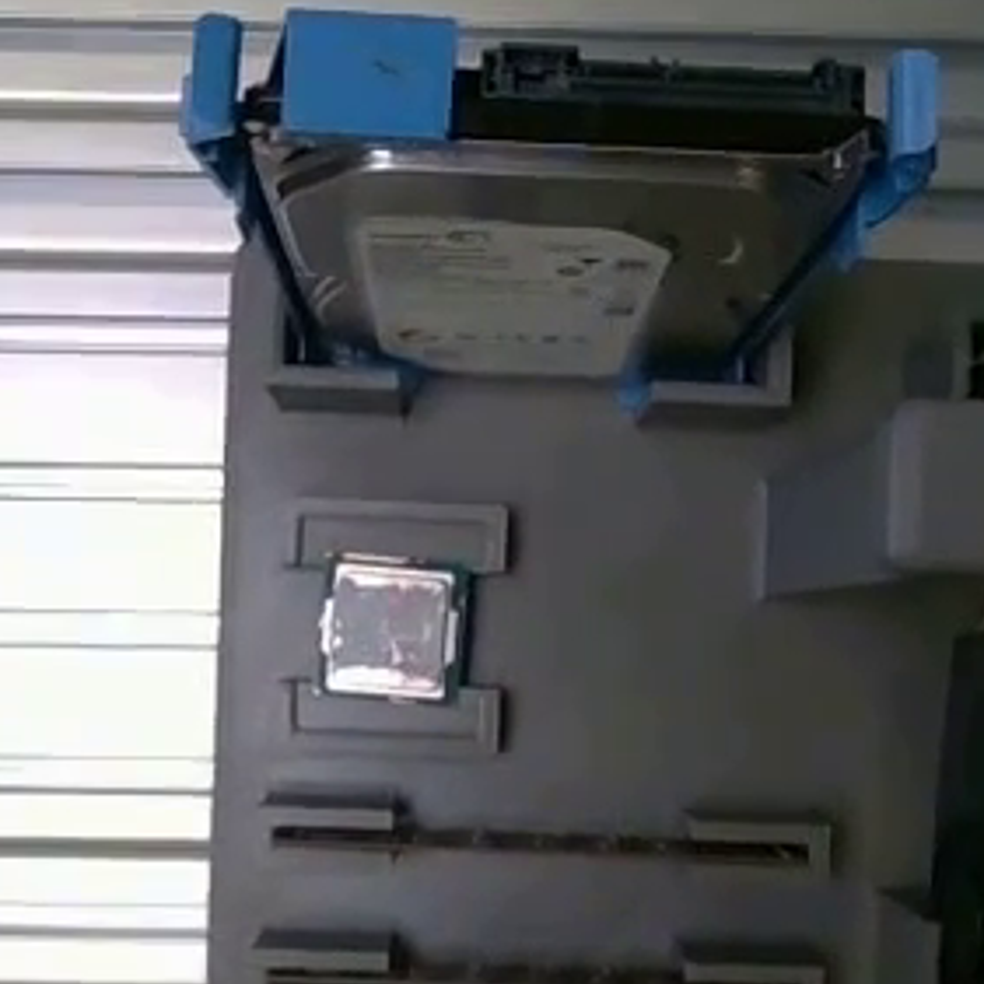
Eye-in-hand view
If a divider were set up midway between the hard drive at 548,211 and the square processor chip at 390,635, which compartment would the hard drive end up in, from the camera's view: right or left?
right

If a ripple spread out evenly in all directions from the camera, which object would it pass second, the hard drive or the square processor chip at 390,635?
the square processor chip

If I poke the right side of the square processor chip at 390,635, as seen in the image, does it move closer to the hard drive?
no

Imagine wiping the image blank with a sideways stroke beginning at the left border. Does the grey parts tray at 663,800 vanish ahead of the centre point?
no

Moving straight at a fixed speed, which of the square processor chip at 390,635 or the hard drive would take the camera more seconds to touch?
the square processor chip

